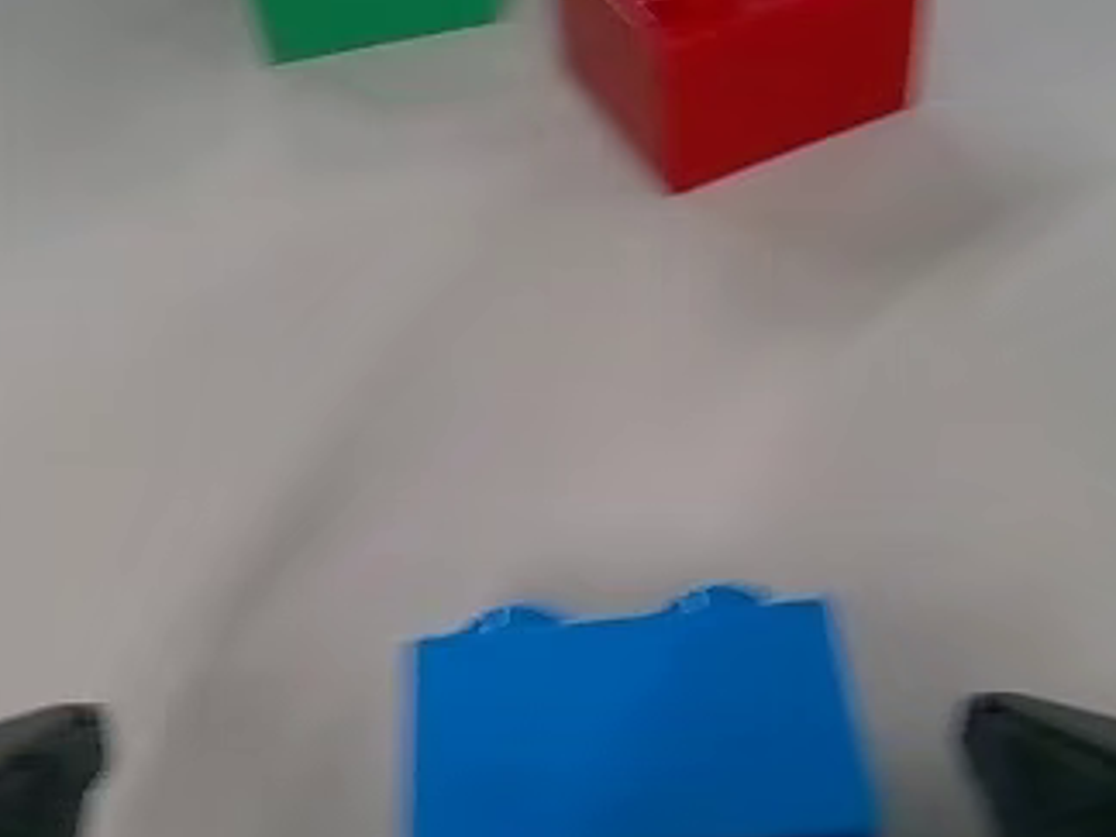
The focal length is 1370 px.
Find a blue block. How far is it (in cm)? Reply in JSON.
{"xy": [652, 773], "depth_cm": 9.5}
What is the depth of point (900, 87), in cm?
15.6
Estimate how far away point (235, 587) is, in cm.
13.2
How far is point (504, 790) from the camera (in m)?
0.097
